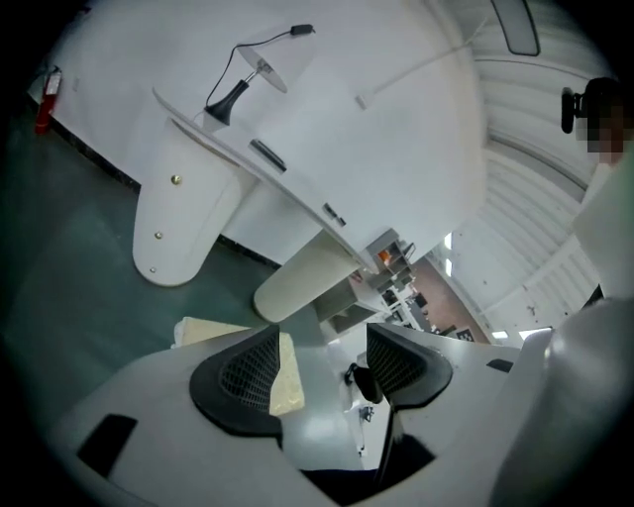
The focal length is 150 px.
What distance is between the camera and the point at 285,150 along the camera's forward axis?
2.337ft

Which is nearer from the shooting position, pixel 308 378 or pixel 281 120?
pixel 281 120

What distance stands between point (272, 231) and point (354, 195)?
626 millimetres

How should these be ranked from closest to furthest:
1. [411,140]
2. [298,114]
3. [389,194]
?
[298,114]
[411,140]
[389,194]

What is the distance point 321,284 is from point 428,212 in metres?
1.388

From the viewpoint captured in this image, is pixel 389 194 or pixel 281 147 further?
pixel 389 194

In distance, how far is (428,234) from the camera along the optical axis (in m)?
1.577

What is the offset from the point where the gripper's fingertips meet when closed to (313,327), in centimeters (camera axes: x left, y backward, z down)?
(5.8, -107.5, 57.1)

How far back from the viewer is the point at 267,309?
0.846 meters

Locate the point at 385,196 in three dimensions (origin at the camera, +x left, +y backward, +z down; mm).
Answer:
(-522, -1081, -449)

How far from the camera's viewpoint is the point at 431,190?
1134 mm

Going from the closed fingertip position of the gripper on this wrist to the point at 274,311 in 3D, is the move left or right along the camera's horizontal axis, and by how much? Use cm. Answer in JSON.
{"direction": "left", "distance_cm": 27.5}

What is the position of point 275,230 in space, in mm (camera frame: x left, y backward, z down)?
(300, -1001, -160)

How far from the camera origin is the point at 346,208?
3.523 feet

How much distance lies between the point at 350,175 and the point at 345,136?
25.1 cm

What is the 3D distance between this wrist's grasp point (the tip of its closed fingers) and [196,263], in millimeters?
744

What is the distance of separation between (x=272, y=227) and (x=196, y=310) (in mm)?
668

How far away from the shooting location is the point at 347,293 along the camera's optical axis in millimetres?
1284

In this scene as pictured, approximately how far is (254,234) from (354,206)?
74.9cm

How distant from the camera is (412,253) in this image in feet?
5.522

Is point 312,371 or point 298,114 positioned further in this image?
point 312,371

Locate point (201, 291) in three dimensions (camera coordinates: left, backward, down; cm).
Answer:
(62.4, -66.1, 20.3)

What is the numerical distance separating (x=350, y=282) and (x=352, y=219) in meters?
0.552

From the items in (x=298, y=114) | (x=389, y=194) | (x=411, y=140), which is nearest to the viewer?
(x=298, y=114)

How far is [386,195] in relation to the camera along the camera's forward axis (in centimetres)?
107.6

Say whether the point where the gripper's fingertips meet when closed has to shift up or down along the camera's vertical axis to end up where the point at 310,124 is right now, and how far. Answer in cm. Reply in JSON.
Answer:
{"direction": "up", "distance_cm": 73.9}

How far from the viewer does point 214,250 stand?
0.866 m
